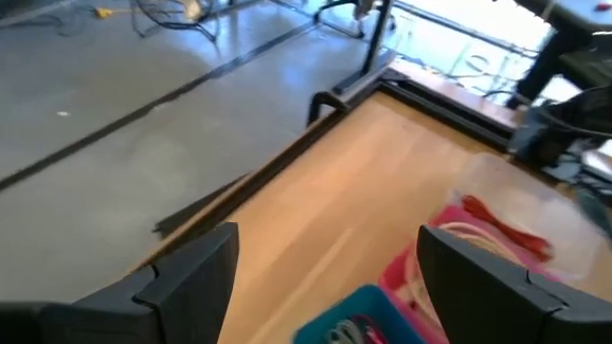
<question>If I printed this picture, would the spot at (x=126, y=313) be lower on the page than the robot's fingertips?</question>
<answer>Yes.</answer>
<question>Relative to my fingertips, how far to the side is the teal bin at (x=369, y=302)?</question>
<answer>Best guess: 7.8 centimetres right.</answer>
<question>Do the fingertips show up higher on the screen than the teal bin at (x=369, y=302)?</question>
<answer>Yes.</answer>
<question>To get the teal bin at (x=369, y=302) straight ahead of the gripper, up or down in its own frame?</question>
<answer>It's down in the gripper's frame.</answer>
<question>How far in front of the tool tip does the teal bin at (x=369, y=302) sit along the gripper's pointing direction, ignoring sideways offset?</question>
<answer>Approx. 24.4 centimetres.</answer>
